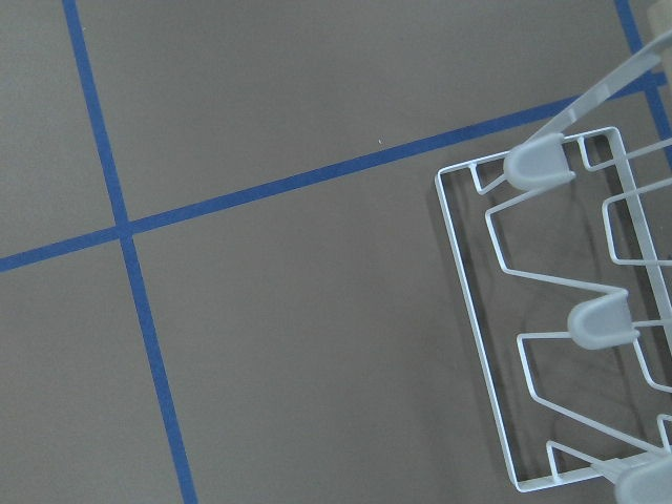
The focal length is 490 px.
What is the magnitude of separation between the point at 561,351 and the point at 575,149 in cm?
14.6

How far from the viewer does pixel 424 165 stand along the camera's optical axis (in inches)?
14.20

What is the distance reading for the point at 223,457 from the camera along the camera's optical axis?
0.356m

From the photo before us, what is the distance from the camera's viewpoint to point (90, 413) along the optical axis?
0.362 metres

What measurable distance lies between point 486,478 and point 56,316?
0.339 metres

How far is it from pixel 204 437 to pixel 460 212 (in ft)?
0.819

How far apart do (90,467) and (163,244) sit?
17.4 cm

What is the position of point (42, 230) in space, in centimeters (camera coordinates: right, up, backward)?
(-22.5, 1.8, -37.3)

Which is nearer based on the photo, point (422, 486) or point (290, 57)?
point (422, 486)

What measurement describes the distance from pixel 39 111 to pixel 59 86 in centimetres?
2.5

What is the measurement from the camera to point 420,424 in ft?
1.148

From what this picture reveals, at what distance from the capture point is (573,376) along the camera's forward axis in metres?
0.347

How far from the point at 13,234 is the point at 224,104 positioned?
19.1 cm

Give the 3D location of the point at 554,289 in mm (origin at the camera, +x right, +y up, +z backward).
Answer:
(158, -25, -351)

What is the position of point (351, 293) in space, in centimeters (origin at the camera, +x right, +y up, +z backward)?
(1.1, -2.9, -35.8)

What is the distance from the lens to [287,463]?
35.3 centimetres

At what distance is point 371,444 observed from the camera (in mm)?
351

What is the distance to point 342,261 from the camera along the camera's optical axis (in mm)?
359

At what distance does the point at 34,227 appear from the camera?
37.3cm
